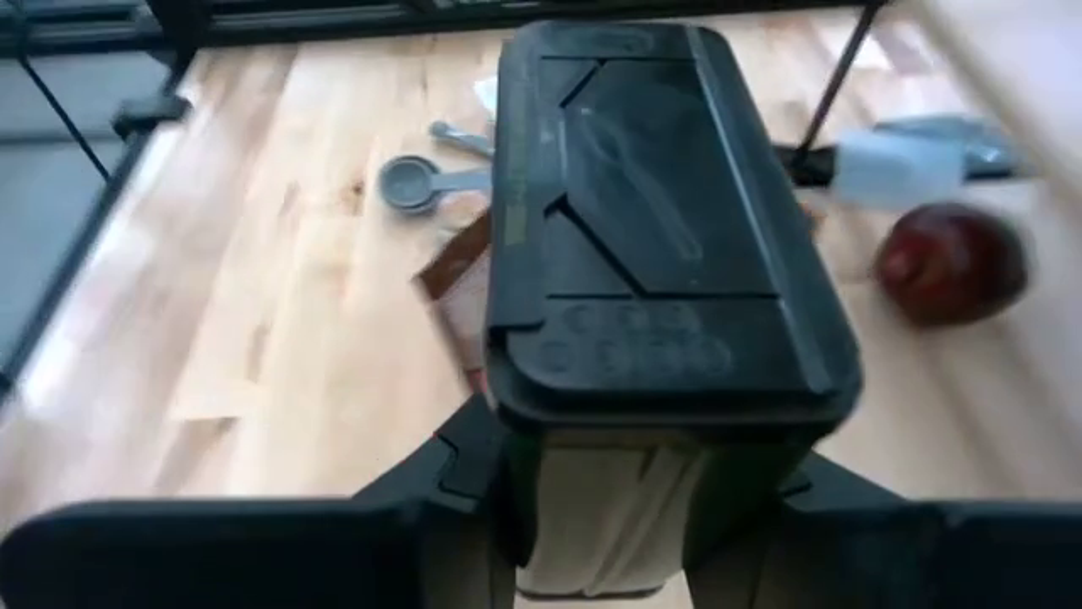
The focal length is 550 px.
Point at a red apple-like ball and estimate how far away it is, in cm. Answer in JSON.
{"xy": [952, 276], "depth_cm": 28.0}
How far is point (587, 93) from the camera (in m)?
0.073
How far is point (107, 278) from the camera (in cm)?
36.3
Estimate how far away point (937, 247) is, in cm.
28.5
